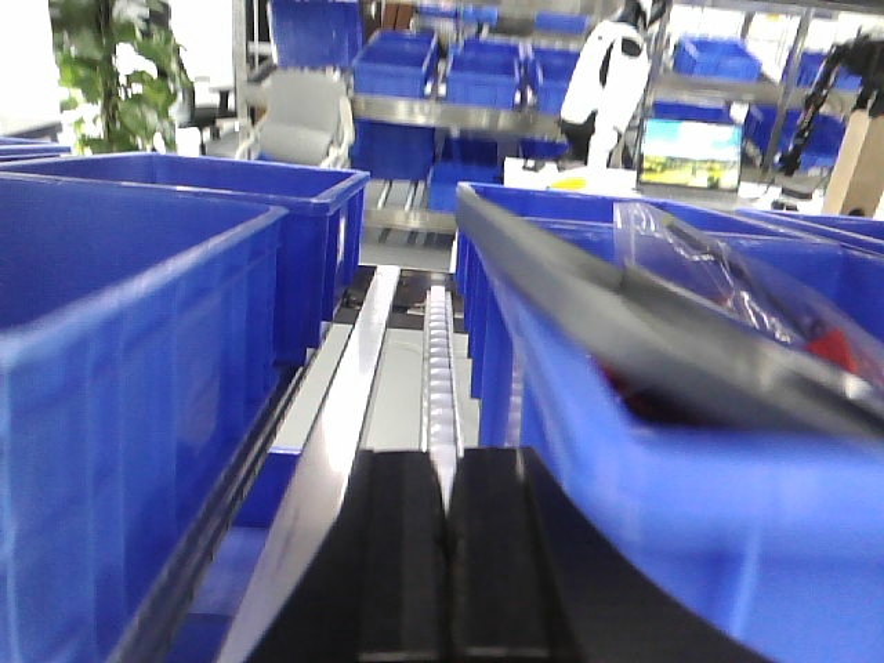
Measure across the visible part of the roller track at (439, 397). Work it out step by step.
True size ~ 3.4 cm
Edge pixels: (421, 397), (457, 397)
Apparent size = 457 - 421 = 36 px
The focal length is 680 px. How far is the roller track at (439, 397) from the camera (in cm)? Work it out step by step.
Depth = focal length * true size / apparent size = 680 * 3.4 / 36 = 64.2 cm
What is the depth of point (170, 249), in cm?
61.3
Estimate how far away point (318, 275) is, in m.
0.666
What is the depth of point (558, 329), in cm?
26.1
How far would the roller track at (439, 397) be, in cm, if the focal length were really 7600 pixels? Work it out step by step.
Depth = focal length * true size / apparent size = 7600 * 3.4 / 36 = 717.8 cm
